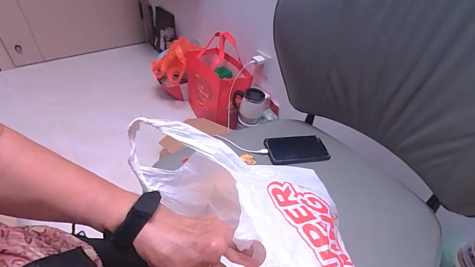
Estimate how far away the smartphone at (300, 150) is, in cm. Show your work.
Edges: (267, 154), (327, 150)
True size across the view ≈ 12.9 cm
Size in the image = √((327 − 267)² + (154 − 150)²) = 60 px
Focal length ≈ 260 px
Depth = focal length × true size ÷ size in the image = 260 × 12.9 ÷ 60 = 55.9 cm
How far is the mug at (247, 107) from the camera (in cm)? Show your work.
Edges: (249, 87), (249, 126)
True size across the view ≈ 16.7 cm
Size in the image = 126 − 87 = 39 px
Depth = focal length × true size ÷ size in the image = 260 × 16.7 ÷ 39 = 111.3 cm
